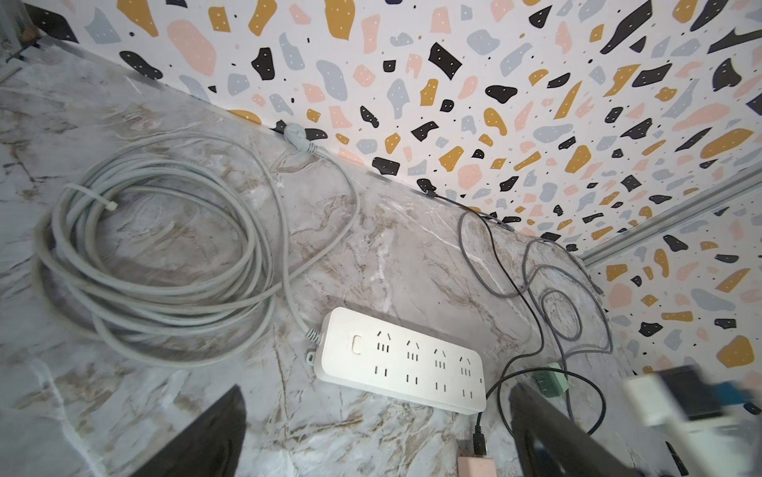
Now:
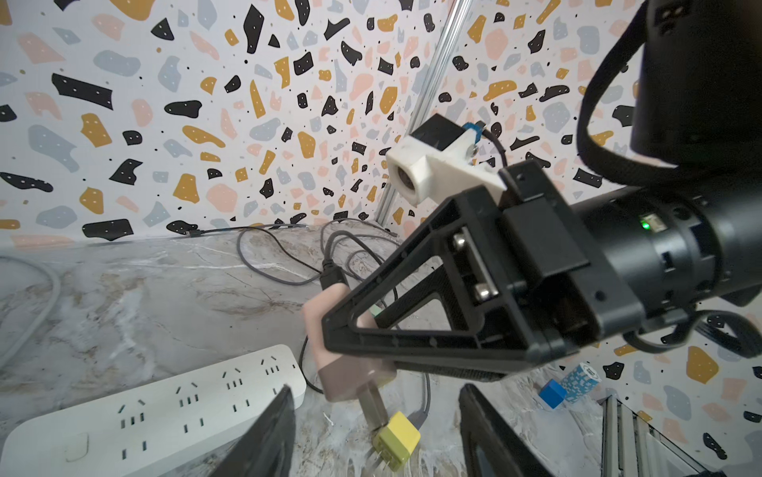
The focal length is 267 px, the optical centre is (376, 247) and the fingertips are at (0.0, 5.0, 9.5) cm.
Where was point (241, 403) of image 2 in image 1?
[441, 385]
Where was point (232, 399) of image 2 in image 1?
[436, 377]
